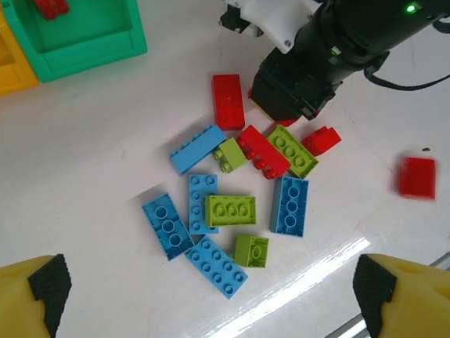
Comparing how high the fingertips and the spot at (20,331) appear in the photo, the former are higher.
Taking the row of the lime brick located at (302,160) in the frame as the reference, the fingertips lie below it.
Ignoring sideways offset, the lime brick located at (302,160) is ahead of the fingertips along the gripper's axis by 10.1 inches.
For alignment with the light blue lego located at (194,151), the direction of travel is left.
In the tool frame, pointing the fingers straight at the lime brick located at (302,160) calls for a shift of 4.4 inches to the right and 3.6 inches down.
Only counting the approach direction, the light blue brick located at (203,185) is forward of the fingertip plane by 8.6 inches.
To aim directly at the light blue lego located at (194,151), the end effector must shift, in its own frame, down.
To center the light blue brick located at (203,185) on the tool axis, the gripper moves 0.2 inches to the left and 4.0 inches down.
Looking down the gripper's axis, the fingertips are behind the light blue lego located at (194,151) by 9.0 inches.
